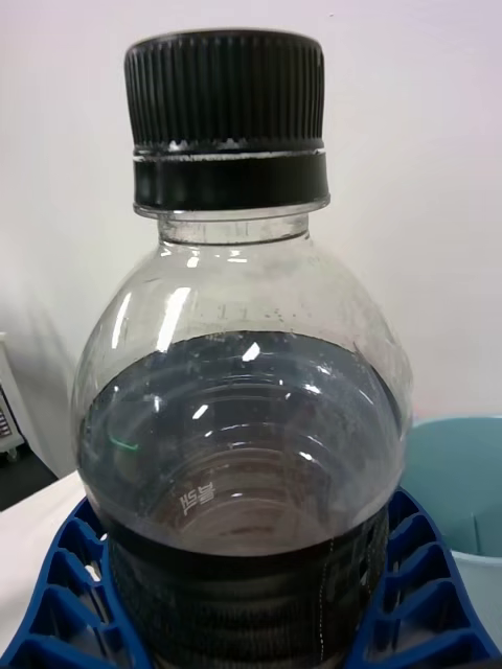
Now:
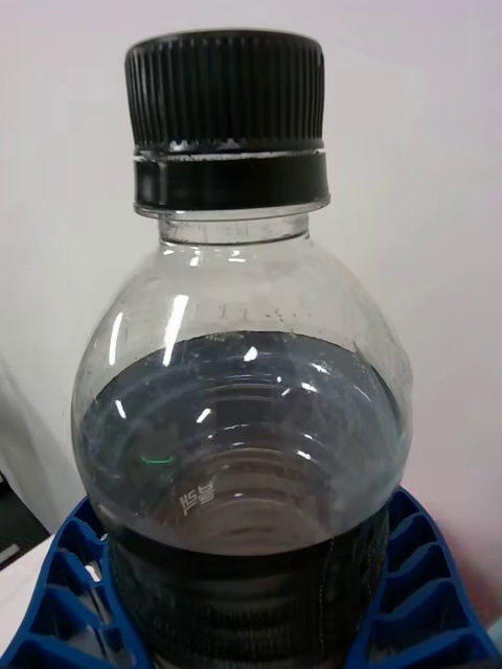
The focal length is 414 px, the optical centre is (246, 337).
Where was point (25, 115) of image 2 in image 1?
[119, 126]
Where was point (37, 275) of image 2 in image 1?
[106, 246]
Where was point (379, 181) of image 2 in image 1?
[357, 194]
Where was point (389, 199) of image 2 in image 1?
[362, 204]
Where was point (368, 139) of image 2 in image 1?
[352, 171]
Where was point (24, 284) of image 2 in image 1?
[92, 253]
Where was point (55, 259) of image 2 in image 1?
[127, 234]
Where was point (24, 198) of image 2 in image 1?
[106, 185]
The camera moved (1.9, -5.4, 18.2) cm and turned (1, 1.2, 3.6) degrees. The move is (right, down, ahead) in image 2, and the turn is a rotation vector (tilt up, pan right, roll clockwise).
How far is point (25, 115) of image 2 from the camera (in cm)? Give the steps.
Match in image 1: (119, 126)
Lens distortion: small
Corrected for the turn = (119, 126) rotated by (-1, -1.2, -3.6) degrees = (98, 142)
Shift in x = 98 - 25 = 73 px
Pixels from centre = 98 - 246 = -148 px
Depth = (focal length * move right - pixels from centre * move ahead) / shift = (414 * 1.9 - (-148) * 18.2) / 73 = (786.6 - (-2693.6)) / 73 = 3480.2 / 73 = 47.7 cm
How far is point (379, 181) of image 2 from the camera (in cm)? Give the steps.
Match in image 1: (357, 194)
Lens distortion: small
Corrected for the turn = (357, 194) rotated by (-1, -1.2, -3.6) degrees = (338, 196)
Shift in x = 338 - 379 = -41 px
Pixels from centre = 338 - 246 = 92 px
Depth = (focal length * move right - pixels from centre * move ahead) / shift = (414 * 1.9 - 92 * 18.2) / (-41) = (786.6 - 1674.4) / (-41) = -887.8 / (-41) = 21.7 cm
